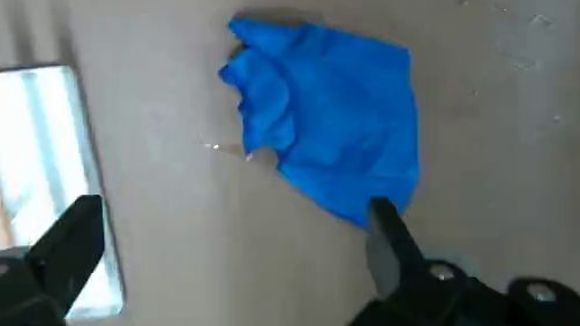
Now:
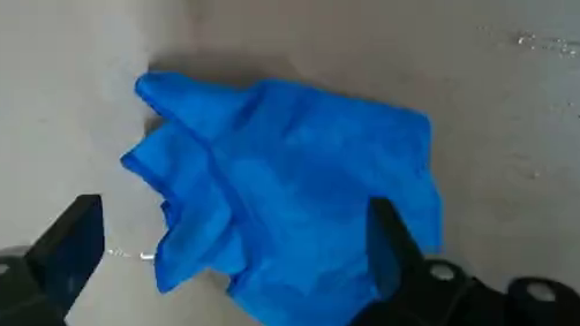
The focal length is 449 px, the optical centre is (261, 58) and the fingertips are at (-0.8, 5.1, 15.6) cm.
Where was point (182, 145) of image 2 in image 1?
[258, 63]
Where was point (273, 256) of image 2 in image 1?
[312, 135]
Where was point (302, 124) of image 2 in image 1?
[332, 52]
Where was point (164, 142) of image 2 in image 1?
[247, 60]
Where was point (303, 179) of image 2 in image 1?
[333, 85]
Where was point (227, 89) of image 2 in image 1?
[285, 28]
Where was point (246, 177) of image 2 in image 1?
[297, 82]
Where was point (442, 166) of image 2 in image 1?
[417, 81]
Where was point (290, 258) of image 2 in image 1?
[323, 138]
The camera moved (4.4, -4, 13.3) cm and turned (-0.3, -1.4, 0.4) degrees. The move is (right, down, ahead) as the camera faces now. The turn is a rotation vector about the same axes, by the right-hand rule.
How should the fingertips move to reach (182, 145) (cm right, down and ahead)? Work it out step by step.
Match in image 1: (258, 63)
Lens distortion: small
Corrected for the turn = (258, 63) rotated by (0.3, 1.4, -0.4) degrees = (269, 61)
Shift in x = 269 - 182 = 87 px
Pixels from centre = 269 - 261 = 8 px
Depth = (focal length * move right - pixels from centre * move ahead) / shift = (449 * 4.4 - 8 * 13.3) / 87 = (1975.6 - 106.4) / 87 = 1869.2 / 87 = 21.5 cm
Right of the camera = (x - centre x) * depth / focal length = (182 - 261) * 21.5 / 449 = -3.8 cm
Down from the camera = (y - centre y) * depth / focal length = (145 - 58) * 21.5 / 449 = 4.2 cm
Offset = (right, down, depth) - fingertips = (-3.8, 4.2, 21.5) - (-0.8, 5.1, 15.6) = (-3.0, -0.9, 5.9) cm
Between the fingers? no
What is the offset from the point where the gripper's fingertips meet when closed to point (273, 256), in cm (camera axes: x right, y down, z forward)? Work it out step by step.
Match in image 1: (312, 135)
Lens distortion: small
Corrected for the turn = (312, 135) rotated by (0.3, 1.4, -0.4) degrees = (324, 132)
Shift in y = 132 - 256 = -124 px
Pixels from centre = 132 - 58 = 74 px
Depth = (focal length * move down - pixels from centre * move ahead) / shift = (449 * (-4) - 74 * 13.3) / (-124) = (-1796 - 984.2) / (-124) = -2780.2 / (-124) = 22.4 cm
Right of the camera = (x - centre x) * depth / focal length = (273 - 261) * 22.4 / 449 = 0.6 cm
Down from the camera = (y - centre y) * depth / focal length = (256 - 58) * 22.4 / 449 = 9.9 cm
Offset = (right, down, depth) - fingertips = (0.6, 9.9, 22.4) - (-0.8, 5.1, 15.6) = (1.4, 4.8, 6.8) cm
Between the fingers? no
